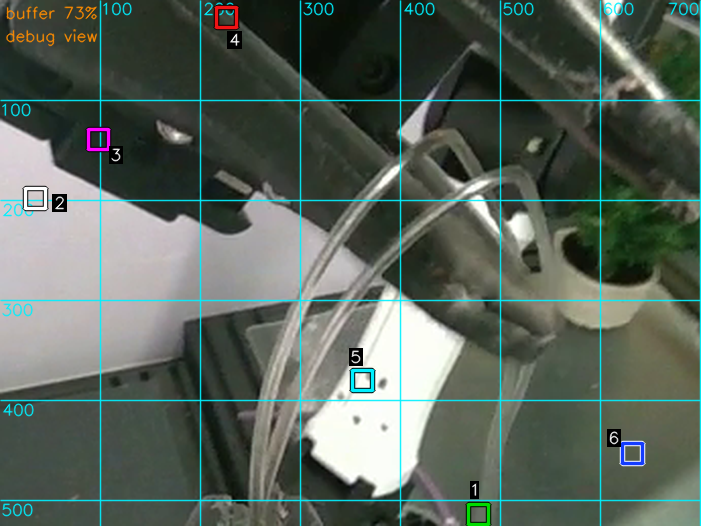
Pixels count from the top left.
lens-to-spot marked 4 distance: 3.6 inches
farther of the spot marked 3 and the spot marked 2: The spot marked 2
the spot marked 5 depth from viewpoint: 19.6 inches
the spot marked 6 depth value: 29.5 inches
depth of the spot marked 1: 26.3 inches
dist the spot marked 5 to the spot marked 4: 16.4 inches
